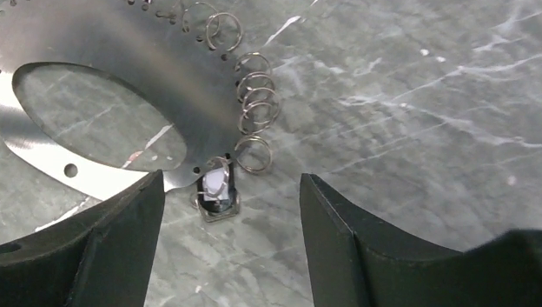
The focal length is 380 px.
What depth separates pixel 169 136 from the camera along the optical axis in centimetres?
22.4

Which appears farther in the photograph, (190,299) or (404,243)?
(190,299)

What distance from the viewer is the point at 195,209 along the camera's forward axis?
0.22m

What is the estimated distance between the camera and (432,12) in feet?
0.77

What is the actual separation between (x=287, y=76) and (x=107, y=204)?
0.15 m

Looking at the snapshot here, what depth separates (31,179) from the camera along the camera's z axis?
219 mm

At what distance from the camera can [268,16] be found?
229 millimetres

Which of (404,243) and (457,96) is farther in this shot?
(457,96)

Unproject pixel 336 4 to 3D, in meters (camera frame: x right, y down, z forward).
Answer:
(0.040, -0.092, 0.232)

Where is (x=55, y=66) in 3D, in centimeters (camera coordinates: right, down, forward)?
(-13.3, -5.3, 22.1)

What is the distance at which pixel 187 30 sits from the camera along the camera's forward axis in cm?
22.6

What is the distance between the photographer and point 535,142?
0.24 metres

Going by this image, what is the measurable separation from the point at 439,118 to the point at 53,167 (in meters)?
0.23

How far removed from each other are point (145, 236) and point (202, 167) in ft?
0.35

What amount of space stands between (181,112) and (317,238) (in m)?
0.14

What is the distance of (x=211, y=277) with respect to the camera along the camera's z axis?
0.22 m

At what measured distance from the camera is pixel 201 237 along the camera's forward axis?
22.4 cm

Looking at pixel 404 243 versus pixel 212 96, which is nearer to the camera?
pixel 404 243

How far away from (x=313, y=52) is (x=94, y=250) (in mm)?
184

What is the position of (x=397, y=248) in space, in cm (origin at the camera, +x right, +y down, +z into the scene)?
(2.3, 1.7, 7.2)

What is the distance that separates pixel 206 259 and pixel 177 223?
2.7 cm
